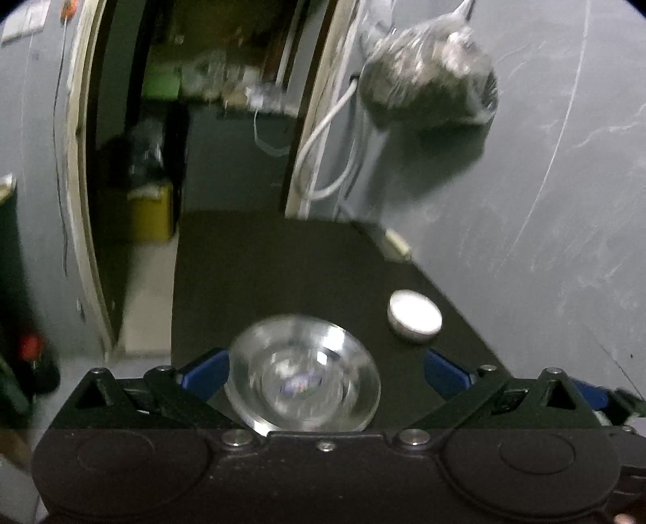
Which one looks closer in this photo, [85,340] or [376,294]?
[376,294]

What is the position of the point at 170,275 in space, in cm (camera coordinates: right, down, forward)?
(-86.8, -0.7, 151.6)

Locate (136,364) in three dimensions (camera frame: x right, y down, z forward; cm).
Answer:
(-78.6, 36.5, 102.6)

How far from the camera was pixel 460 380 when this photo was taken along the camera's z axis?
10.3 centimetres

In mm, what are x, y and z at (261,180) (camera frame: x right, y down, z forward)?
(-287, -418, 1244)

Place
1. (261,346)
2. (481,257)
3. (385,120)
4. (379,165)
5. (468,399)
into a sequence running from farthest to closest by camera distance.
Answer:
(379,165) → (385,120) → (481,257) → (261,346) → (468,399)

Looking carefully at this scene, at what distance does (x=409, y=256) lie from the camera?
666mm

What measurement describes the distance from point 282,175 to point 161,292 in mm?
858

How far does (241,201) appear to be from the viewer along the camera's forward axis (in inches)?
50.10

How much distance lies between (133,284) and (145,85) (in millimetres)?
1235

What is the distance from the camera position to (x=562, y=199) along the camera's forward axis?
336mm

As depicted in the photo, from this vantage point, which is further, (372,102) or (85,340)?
(85,340)

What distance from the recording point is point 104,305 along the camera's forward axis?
0.94m

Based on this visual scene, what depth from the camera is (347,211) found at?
2.540 feet

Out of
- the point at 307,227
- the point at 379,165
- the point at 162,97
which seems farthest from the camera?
the point at 162,97

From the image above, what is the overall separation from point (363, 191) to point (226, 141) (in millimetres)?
639

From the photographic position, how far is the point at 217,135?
1.05 m

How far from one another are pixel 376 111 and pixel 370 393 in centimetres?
50.8

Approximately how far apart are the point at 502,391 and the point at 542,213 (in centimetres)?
42.3

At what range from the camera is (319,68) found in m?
0.74

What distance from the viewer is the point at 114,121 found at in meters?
1.34

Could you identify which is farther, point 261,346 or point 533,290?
point 533,290

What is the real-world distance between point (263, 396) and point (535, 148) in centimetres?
52.4
